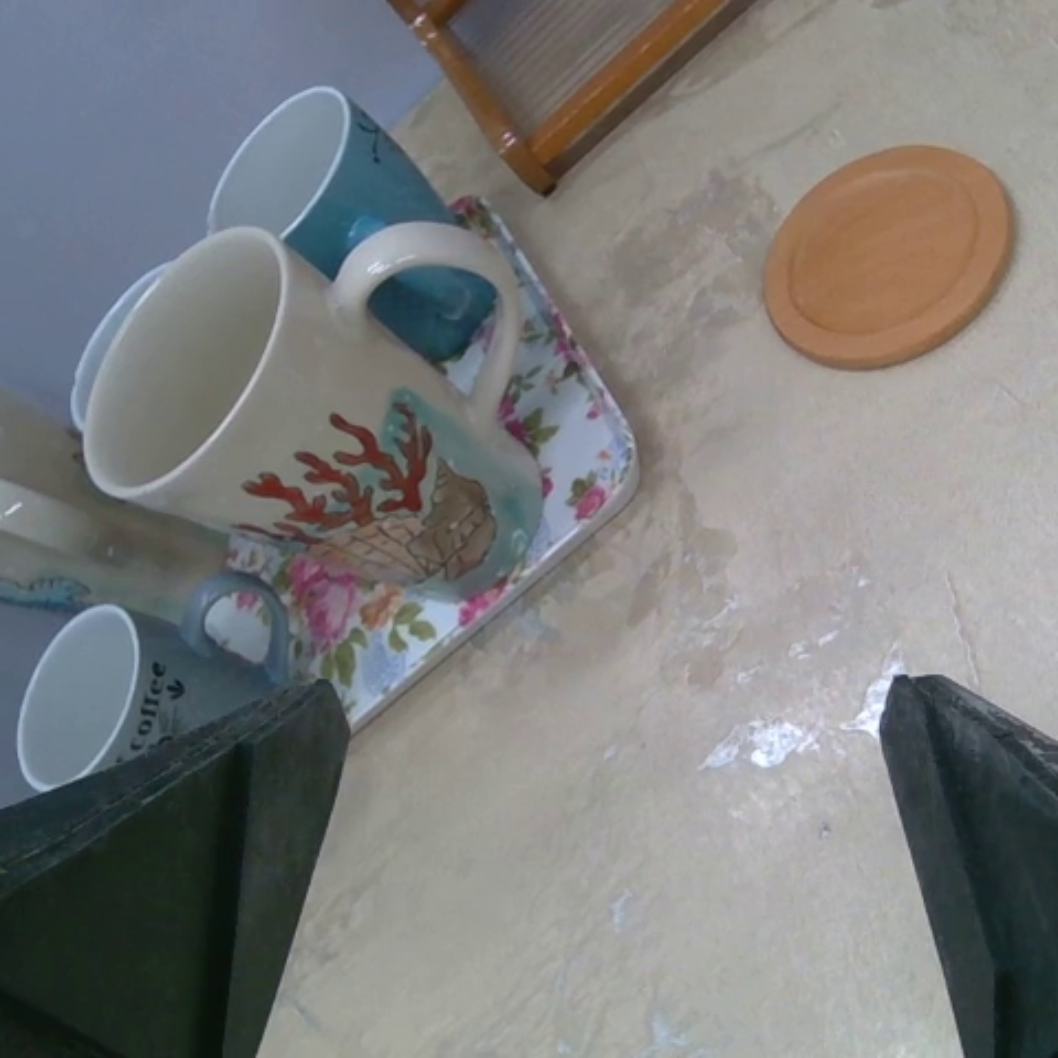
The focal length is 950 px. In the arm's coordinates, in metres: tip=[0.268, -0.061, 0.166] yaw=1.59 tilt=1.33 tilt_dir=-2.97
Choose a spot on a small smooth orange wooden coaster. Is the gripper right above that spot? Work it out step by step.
Small smooth orange wooden coaster: pixel (889, 254)
Going straight down, the gripper lands at: (911, 832)
Error right in the image ≈ 0.019 m (measured in the arm's xy plane; from this camera angle, the point appears left of the landing spot)
Error up in the image ≈ 0.195 m
Image right, in the arm's axes = (cos(yaw), sin(yaw)) = (cos(1.59), sin(1.59)) = (-0.019, 1.000)
Image up, in the arm's axes = (-sin(yaw), cos(yaw)) = (-1.000, -0.019)
Move = error right × image right + error up × image up = 0.019 × (-0.019, 1.000) + 0.195 × (-1.000, -0.019) = (-0.195, 0.015) m
Goal = tip + move = (0.268, -0.061) + (-0.195, 0.015) = (0.073, -0.046) m
Length of the move = √((-0.195)² + 0.015²) = 0.196 m
Lined up (within 0.02 m)? 0.196 ≥ 0.02, so no
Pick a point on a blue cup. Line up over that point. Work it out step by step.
Blue cup: pixel (338, 188)
Going straight down, the gripper lands at: (911, 832)
Error right in the image ≈ -0.156 m
Error up in the image ≈ 0.228 m
Image right, in the arm's axes = (cos(yaw), sin(yaw)) = (cos(1.59), sin(1.59)) = (-0.019, 1.000)
Image up, in the arm's axes = (-sin(yaw), cos(yaw)) = (-1.000, -0.019)
Move = error right × image right + error up × image up = -0.156 × (-0.019, 1.000) + 0.228 × (-1.000, -0.019) = (-0.225, -0.160) m
Goal = tip + move = (0.268, -0.061) + (-0.225, -0.160) = (0.043, -0.221) m
Length of the move = √((-0.225)² + (-0.160)²) = 0.276 m
Already lined up (within 0.02 m)? 0.276 ≥ 0.02, so no
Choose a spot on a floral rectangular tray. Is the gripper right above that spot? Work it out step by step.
Floral rectangular tray: pixel (375, 633)
Going straight down, the gripper lands at: (911, 832)
Error right in the image ≈ -0.217 m
Error up in the image ≈ 0.097 m
Image right, in the arm's axes = (cos(yaw), sin(yaw)) = (cos(1.59), sin(1.59)) = (-0.019, 1.000)
Image up, in the arm's axes = (-sin(yaw), cos(yaw)) = (-1.000, -0.019)
Move = error right × image right + error up × image up = -0.217 × (-0.019, 1.000) + 0.097 × (-1.000, -0.019) = (-0.093, -0.219) m
Goal = tip + move = (0.268, -0.061) + (-0.093, -0.219) = (0.175, -0.280) m
Length of the move = √((-0.093)² + (-0.219)²) = 0.238 m
Lined up (within 0.02 m)? 0.238 ≥ 0.02, so no
